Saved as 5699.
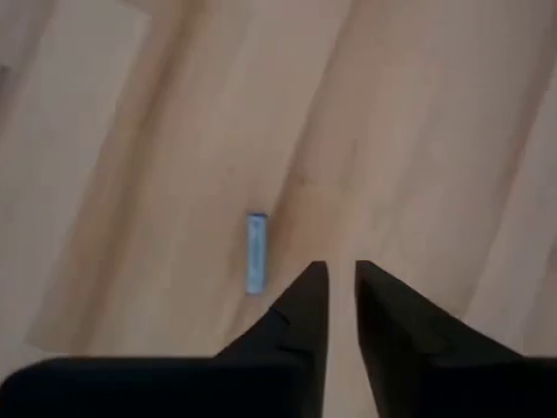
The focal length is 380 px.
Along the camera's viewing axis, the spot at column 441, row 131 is 8.6 inches out.
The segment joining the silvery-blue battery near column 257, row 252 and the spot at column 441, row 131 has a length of 5.1 inches.
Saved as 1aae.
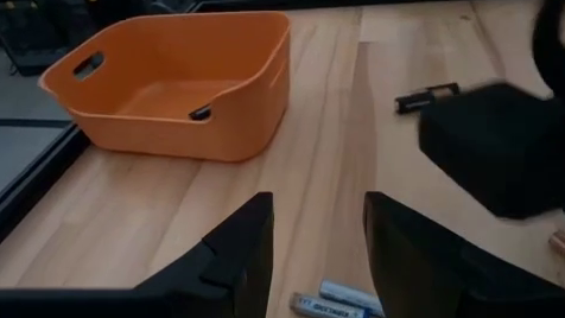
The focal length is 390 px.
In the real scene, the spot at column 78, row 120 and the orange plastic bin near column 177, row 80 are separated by 5.1 inches, point to point.
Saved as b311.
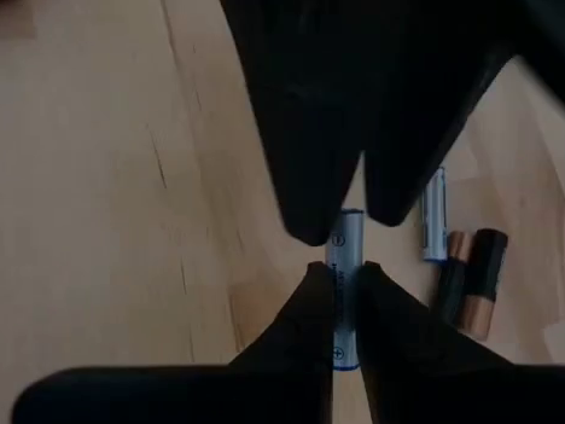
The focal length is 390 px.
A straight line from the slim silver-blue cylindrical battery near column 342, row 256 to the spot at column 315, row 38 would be 2.0 inches long.
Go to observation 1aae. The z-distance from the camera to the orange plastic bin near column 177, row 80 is 16.9 inches.
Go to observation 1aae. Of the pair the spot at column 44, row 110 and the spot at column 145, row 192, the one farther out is the spot at column 44, row 110.
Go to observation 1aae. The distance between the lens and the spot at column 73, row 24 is 92.5 inches.
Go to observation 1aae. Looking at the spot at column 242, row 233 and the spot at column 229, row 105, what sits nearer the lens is the spot at column 242, row 233.
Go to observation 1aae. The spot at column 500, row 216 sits 5.2 inches from the camera.
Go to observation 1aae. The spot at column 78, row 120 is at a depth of 12.9 inches.
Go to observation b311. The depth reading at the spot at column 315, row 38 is 2.8 inches.
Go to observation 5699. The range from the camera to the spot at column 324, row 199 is 8.3 inches.
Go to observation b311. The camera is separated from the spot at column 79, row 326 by 5.2 inches.
